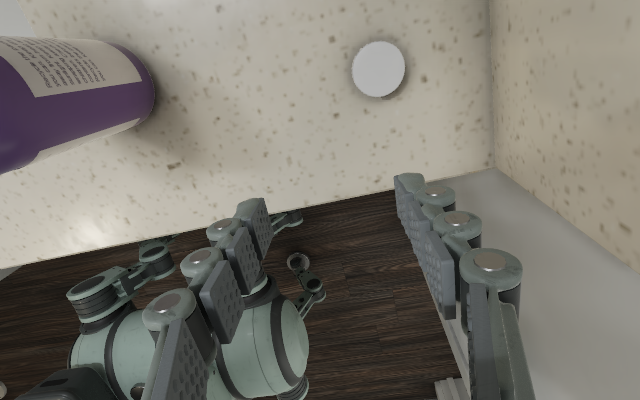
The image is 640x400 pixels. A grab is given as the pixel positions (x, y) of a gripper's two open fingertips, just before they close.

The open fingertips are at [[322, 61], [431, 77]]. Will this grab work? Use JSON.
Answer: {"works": true}

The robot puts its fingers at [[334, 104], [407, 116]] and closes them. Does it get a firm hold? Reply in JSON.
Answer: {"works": false, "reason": "misses"}

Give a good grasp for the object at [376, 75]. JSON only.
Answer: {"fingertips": [[359, 106], [397, 28]]}

